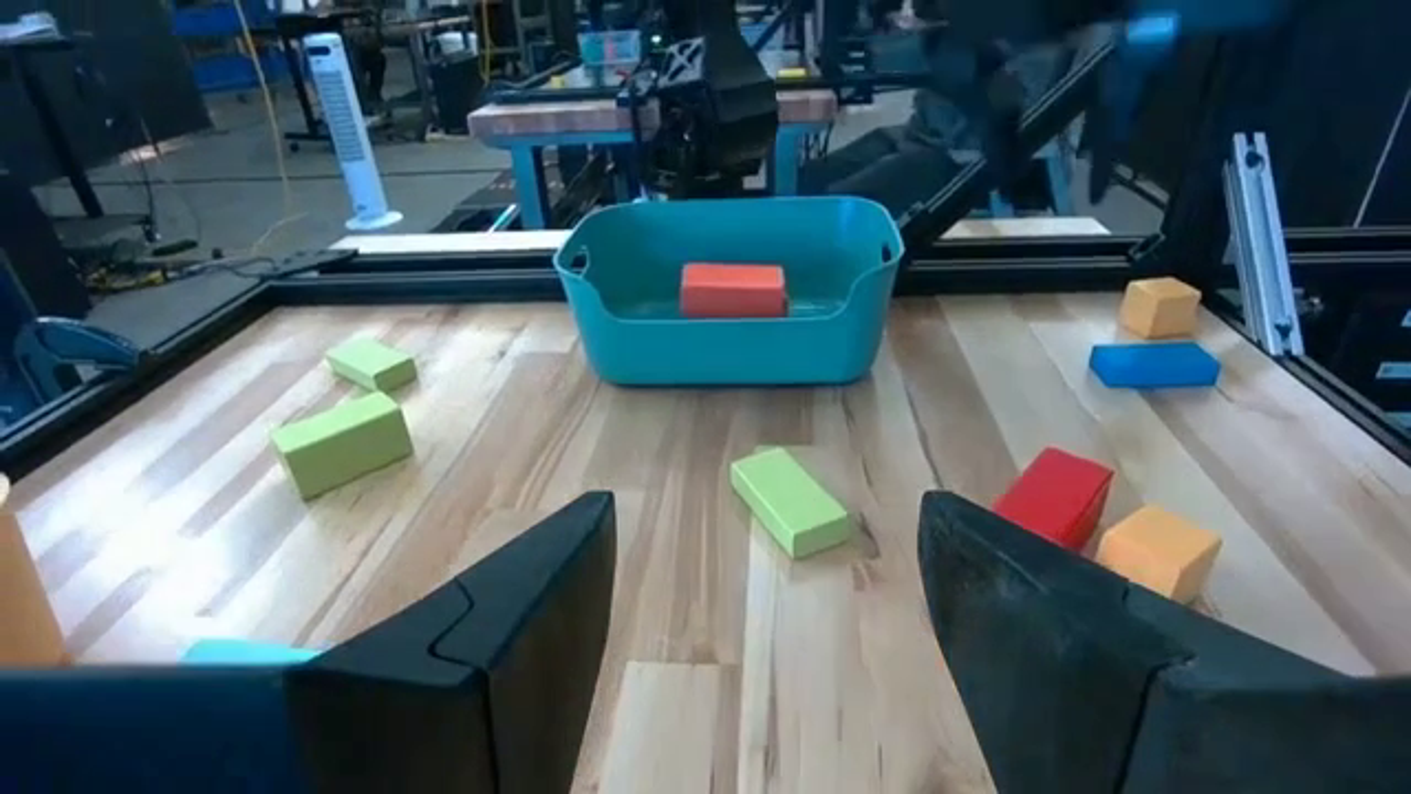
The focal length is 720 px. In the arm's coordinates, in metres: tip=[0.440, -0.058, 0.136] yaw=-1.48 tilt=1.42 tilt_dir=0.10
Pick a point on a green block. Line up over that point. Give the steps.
Green block: at (801, 514)
Going straight down, the gripper lands: below the picture
Offset right in the picture ~ 0.021 m
Offset up in the picture ~ 0.166 m
Picture right, in the arm's axes = (cos(yaw), sin(yaw)) = (cos(-1.48), sin(-1.48)) = (0.091, -0.996)
Picture up, in the arm's axes = (-sin(yaw), cos(yaw)) = (0.996, 0.091)
Move = offset right * picture right + offset up * picture up = 0.021 * (0.091, -0.996) + 0.166 * (0.996, 0.091) = (0.167, -0.006) m
Goal = tip + move = (0.440, -0.058) + (0.167, -0.006) = (0.607, -0.064) m
Length of the move = sqrt(0.167**2 + (-0.006)**2) = 0.167 m
Already lined up (within 0.02 m)? 0.167 >= 0.02, so no
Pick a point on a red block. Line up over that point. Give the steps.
Red block: at (1054, 497)
Going straight down, the gripper lands: below the picture
Offset right in the picture ~ 0.123 m
Offset up in the picture ~ 0.151 m
Picture right, in the arm's axes = (cos(yaw), sin(yaw)) = (cos(-1.48), sin(-1.48)) = (0.091, -0.996)
Picture up, in the arm's axes = (-sin(yaw), cos(yaw)) = (0.996, 0.091)
Move = offset right * picture right + offset up * picture up = 0.123 * (0.091, -0.996) + 0.151 * (0.996, 0.091) = (0.162, -0.109) m
Goal = tip + move = (0.440, -0.058) + (0.162, -0.109) = (0.602, -0.167) m
Length of the move = sqrt(0.162**2 + (-0.109)**2) = 0.195 m
Already lined up (within 0.02 m)? 0.195 >= 0.02, so no
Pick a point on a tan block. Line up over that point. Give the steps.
Tan block: at (1158, 550)
Going straight down, the gripper lands: below the picture
Offset right in the picture ~ 0.148 m
Offset up in the picture ~ 0.119 m
Picture right, in the arm's axes = (cos(yaw), sin(yaw)) = (cos(-1.48), sin(-1.48)) = (0.091, -0.996)
Picture up, in the arm's axes = (-sin(yaw), cos(yaw)) = (0.996, 0.091)
Move = offset right * picture right + offset up * picture up = 0.148 * (0.091, -0.996) + 0.119 * (0.996, 0.091) = (0.132, -0.137) m
Goal = tip + move = (0.440, -0.058) + (0.132, -0.137) = (0.572, -0.195) m
Length of the move = sqrt(0.132**2 + (-0.137)**2) = 0.190 m
Already lined up (within 0.02 m)? 0.190 >= 0.02, so no
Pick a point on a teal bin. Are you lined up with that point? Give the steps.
Teal bin: at (830, 234)
Going straight down, the gripper lands: below the picture
Offset right in the picture ~ 0.066 m
Offset up in the picture ~ 0.410 m
Picture right, in the arm's axes = (cos(yaw), sin(yaw)) = (cos(-1.48), sin(-1.48)) = (0.091, -0.996)
Picture up, in the arm's axes = (-sin(yaw), cos(yaw)) = (0.996, 0.091)
Move = offset right * picture right + offset up * picture up = 0.066 * (0.091, -0.996) + 0.410 * (0.996, 0.091) = (0.414, -0.028) m
Goal = tip + move = (0.440, -0.058) + (0.414, -0.028) = (0.854, -0.086) m
Length of the move = sqrt(0.414**2 + (-0.028)**2) = 0.415 m
Lined up (within 0.02 m)? 0.415 >= 0.02, so no
